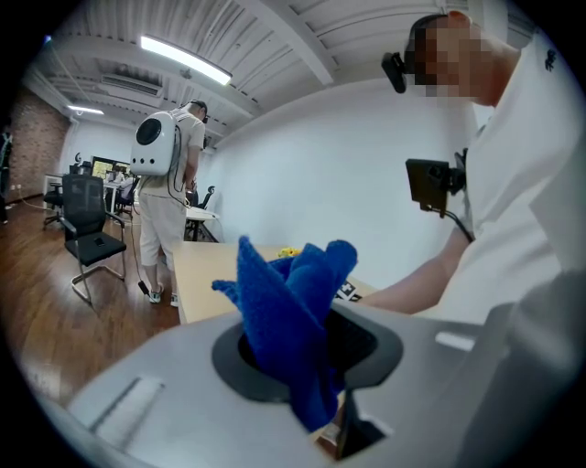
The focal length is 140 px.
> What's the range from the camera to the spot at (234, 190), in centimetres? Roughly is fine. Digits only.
226
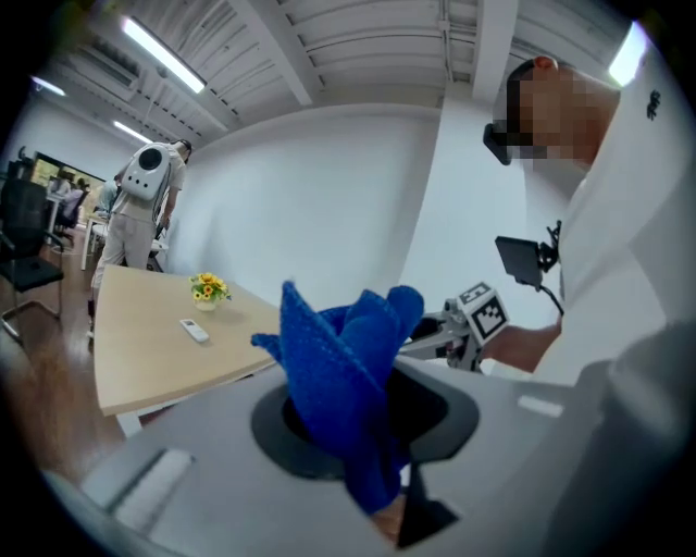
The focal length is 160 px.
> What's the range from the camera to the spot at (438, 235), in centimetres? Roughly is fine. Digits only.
65
